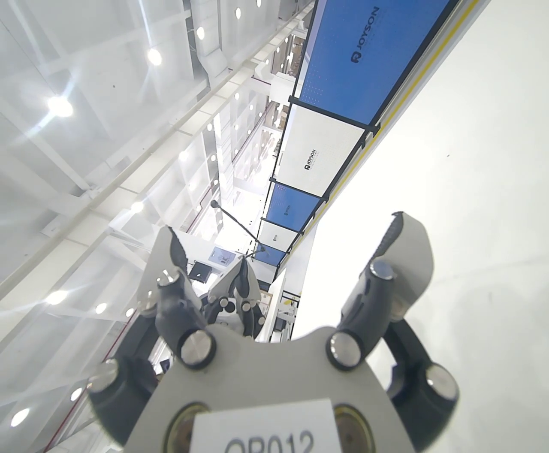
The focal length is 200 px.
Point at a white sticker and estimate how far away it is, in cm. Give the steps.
Pixel: (303, 427)
Edge pixels: (193, 425), (335, 425)
Size in the image = 335 - 193 = 142 px
True size ~ 3.3 cm
Depth = focal length * true size / size in the image = 200 * 3.3 / 142 = 4.6 cm
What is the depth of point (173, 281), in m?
0.08
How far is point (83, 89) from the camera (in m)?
2.98
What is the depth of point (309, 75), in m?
2.05
